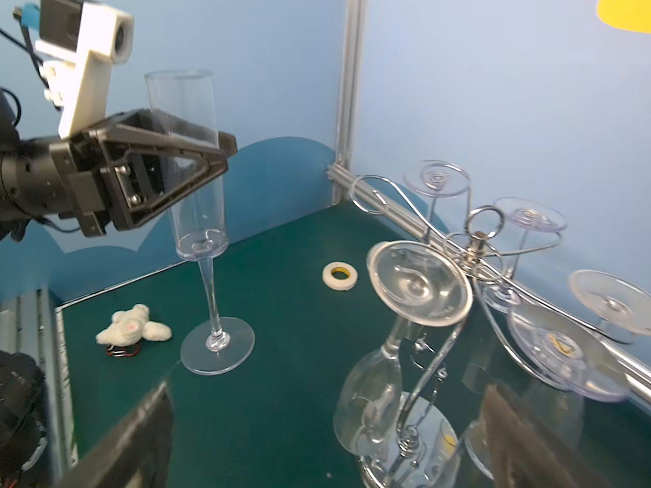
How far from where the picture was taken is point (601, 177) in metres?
0.535

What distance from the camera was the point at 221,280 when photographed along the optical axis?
749 millimetres

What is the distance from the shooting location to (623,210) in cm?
52.8

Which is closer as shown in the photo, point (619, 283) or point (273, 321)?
point (619, 283)

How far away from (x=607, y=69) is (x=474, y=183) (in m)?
0.275

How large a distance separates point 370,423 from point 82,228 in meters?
0.284

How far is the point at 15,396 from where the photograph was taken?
411 millimetres

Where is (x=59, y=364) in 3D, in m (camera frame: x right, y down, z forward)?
(-0.431, 0.178, 0.587)

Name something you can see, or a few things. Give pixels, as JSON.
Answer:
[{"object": "wine glass", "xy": [198, 223]}]

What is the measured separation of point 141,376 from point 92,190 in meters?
0.434

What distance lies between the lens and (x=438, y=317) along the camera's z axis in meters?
0.239

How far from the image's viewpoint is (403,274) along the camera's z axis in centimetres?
26.0

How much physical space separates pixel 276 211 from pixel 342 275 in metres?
0.262

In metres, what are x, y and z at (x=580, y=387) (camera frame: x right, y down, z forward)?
(0.153, 0.079, 0.226)

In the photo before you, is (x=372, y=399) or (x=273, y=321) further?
(x=273, y=321)

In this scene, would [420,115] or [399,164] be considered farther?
[399,164]

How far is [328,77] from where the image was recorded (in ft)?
2.782

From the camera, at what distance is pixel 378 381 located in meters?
0.320
